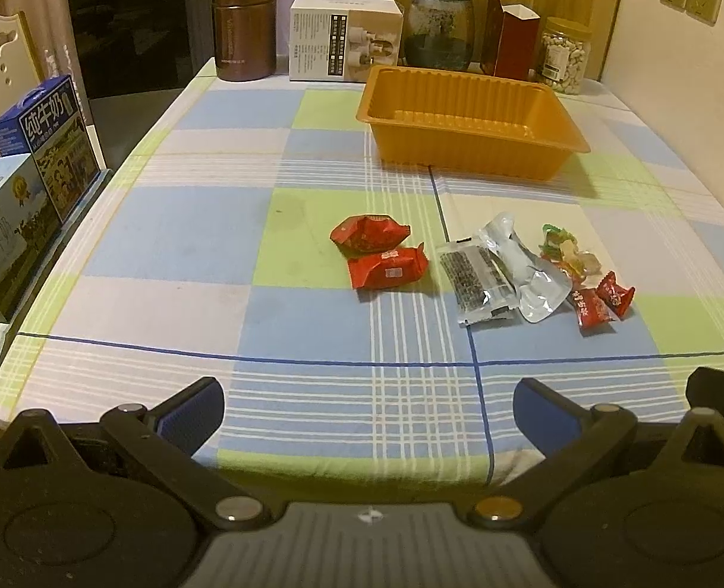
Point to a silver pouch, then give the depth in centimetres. 530,272, 36.5 cm
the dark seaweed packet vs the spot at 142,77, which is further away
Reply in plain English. Ranking the dark seaweed packet and the spot at 142,77 by depth, the farther comes out as the spot at 142,77.
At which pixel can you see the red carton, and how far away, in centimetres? 512,41, 65.7 cm
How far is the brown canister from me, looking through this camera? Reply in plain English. Along the camera's viewing axis, the brown canister is 62.2 cm out.
